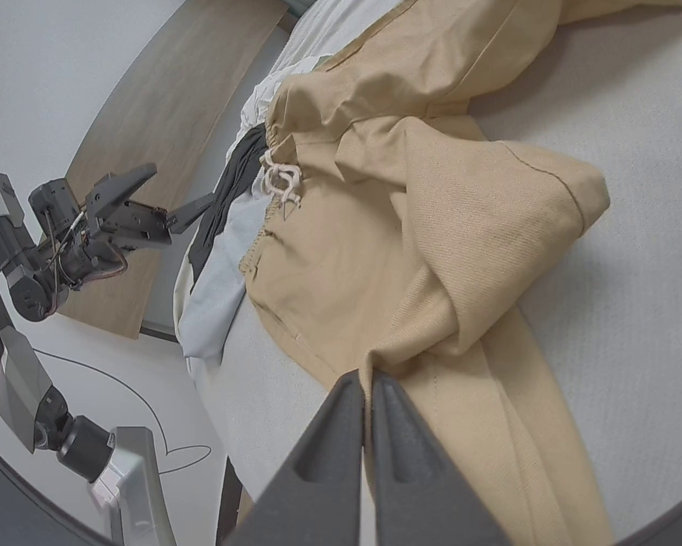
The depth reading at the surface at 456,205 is 0.08 meters.
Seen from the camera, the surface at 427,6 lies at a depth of 0.21 meters.
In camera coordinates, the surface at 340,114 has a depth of 0.18 meters.
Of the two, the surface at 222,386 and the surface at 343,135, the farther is the surface at 222,386.
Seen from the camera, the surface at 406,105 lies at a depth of 0.14 meters.
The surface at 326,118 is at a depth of 0.20 meters.
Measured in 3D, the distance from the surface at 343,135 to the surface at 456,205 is 0.13 meters.
